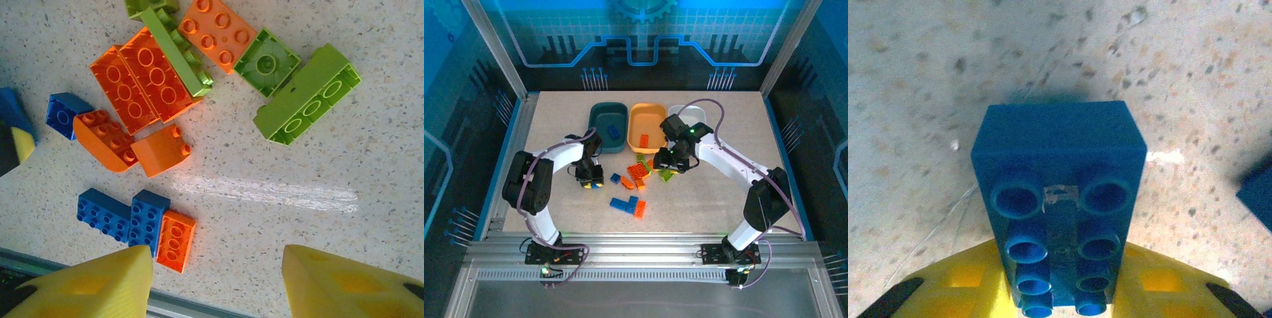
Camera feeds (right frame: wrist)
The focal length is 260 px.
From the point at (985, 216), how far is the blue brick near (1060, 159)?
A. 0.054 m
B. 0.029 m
A
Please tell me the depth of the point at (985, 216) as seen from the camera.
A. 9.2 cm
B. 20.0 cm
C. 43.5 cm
A
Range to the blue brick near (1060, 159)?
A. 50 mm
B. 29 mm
A
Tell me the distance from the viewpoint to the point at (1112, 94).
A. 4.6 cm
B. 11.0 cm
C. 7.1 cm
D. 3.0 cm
C
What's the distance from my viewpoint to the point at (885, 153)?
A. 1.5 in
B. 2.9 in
B
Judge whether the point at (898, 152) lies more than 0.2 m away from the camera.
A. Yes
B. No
B
